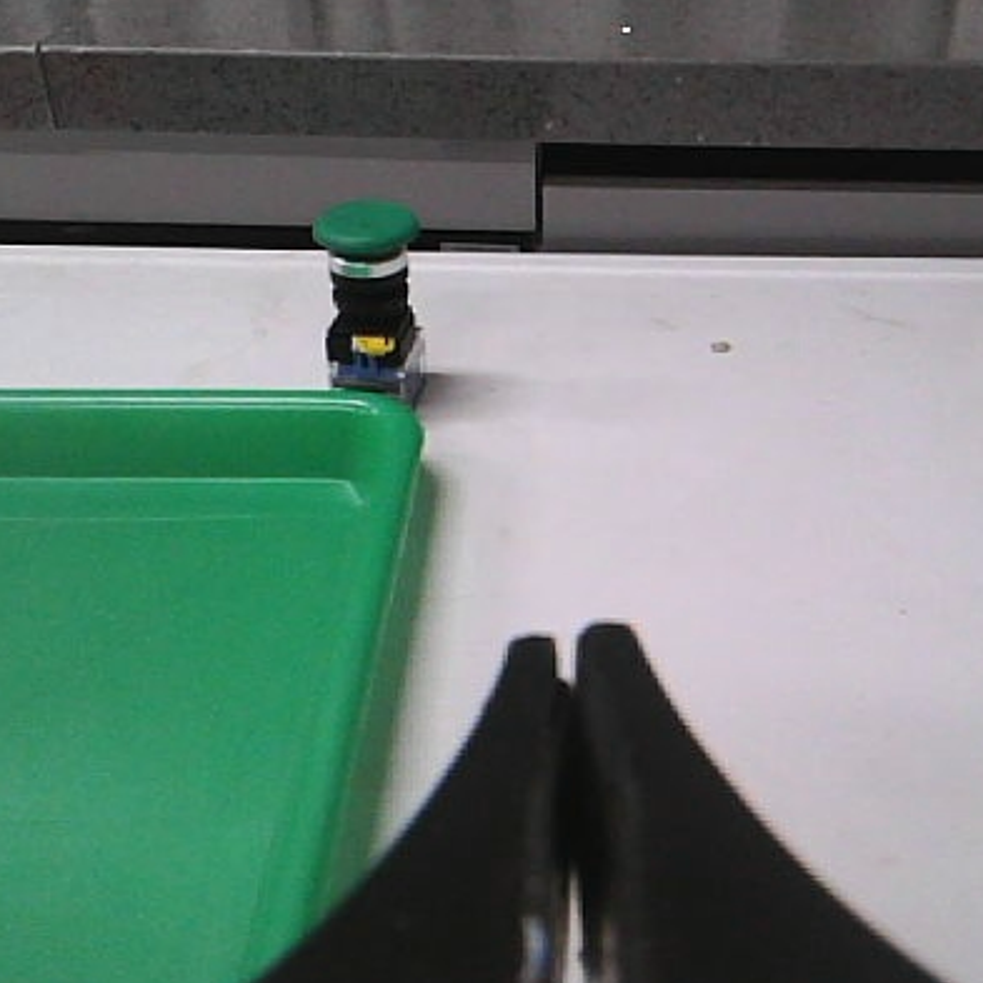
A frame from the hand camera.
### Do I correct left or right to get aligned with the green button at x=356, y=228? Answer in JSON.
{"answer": "left"}

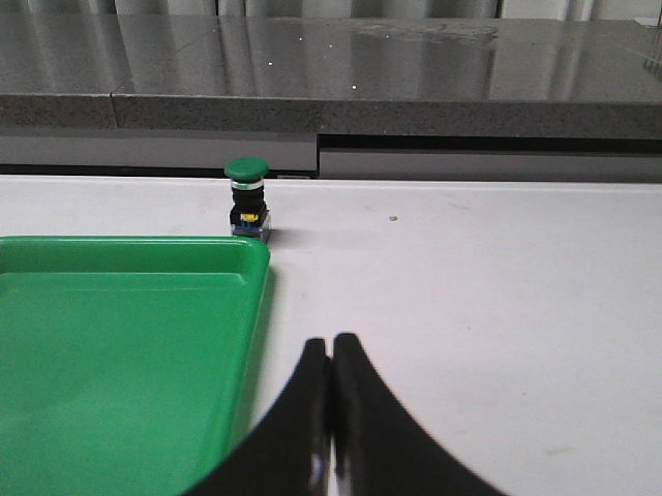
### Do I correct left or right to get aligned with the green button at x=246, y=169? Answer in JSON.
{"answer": "left"}

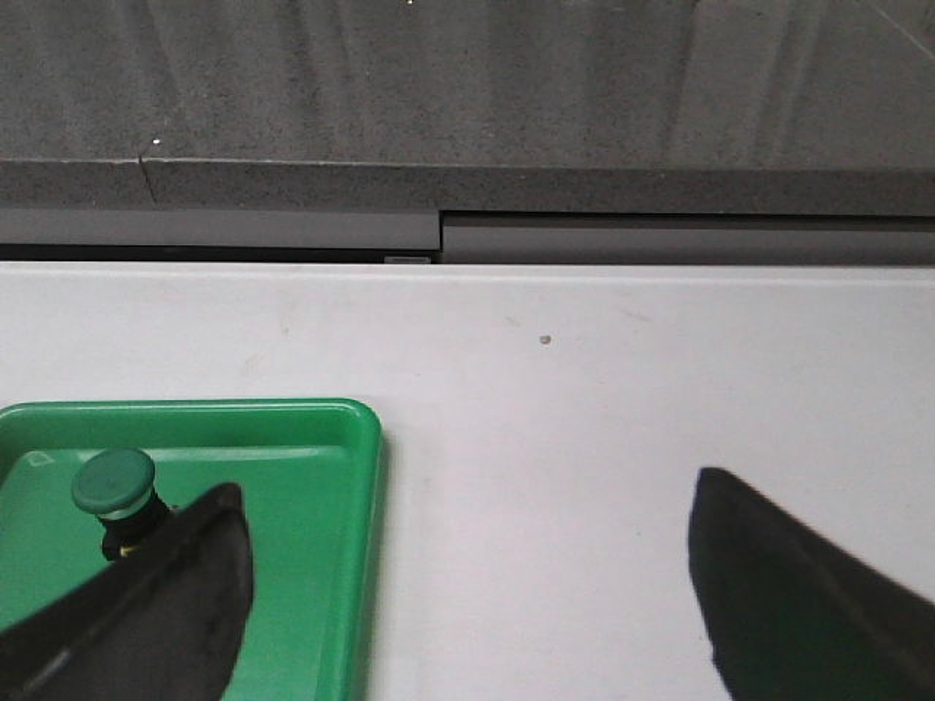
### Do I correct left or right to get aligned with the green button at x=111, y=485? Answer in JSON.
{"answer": "left"}

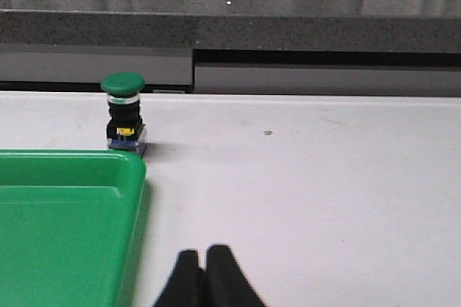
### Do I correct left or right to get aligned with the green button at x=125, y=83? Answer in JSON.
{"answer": "left"}

